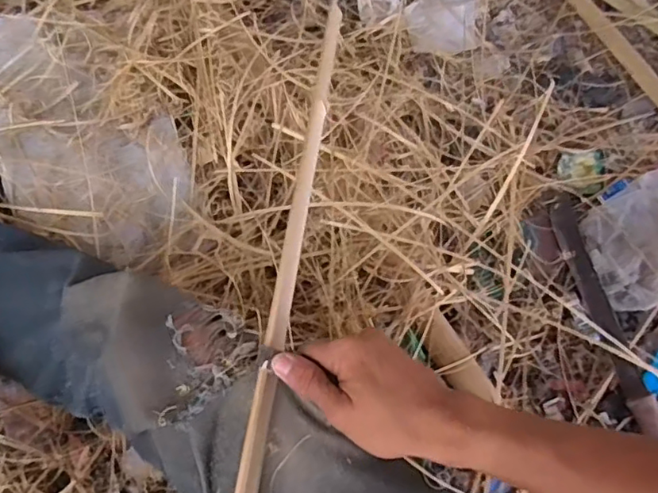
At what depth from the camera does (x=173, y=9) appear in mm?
721

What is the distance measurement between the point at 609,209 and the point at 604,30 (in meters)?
0.303

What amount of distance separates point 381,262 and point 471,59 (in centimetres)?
36.8

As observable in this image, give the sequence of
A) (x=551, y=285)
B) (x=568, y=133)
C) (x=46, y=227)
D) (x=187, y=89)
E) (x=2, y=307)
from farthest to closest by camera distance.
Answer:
1. (x=568, y=133)
2. (x=551, y=285)
3. (x=187, y=89)
4. (x=46, y=227)
5. (x=2, y=307)

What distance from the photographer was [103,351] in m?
0.452

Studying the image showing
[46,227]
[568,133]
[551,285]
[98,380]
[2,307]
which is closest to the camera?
[98,380]

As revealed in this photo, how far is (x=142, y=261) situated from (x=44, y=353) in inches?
6.27

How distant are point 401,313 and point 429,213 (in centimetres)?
12.2

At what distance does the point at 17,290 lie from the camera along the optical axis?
52.0 centimetres

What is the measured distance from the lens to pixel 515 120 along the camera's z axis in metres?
0.861

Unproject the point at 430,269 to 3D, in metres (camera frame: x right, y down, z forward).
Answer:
(0.120, 0.027, 0.685)

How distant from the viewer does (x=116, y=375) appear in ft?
1.430

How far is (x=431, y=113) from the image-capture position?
2.647ft

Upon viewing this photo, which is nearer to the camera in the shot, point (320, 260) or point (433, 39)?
point (320, 260)

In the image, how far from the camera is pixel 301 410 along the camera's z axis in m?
0.441

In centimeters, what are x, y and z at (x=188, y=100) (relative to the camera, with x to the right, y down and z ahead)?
(-16.4, -17.0, 67.2)

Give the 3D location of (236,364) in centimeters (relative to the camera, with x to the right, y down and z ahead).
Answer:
(-7.1, 9.1, 44.3)

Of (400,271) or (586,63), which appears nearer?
(400,271)

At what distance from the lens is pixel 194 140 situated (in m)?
0.675

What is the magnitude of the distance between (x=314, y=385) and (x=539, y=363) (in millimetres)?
435

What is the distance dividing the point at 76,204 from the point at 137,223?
0.066m

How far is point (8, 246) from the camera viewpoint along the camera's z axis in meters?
0.548

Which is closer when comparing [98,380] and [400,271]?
[98,380]
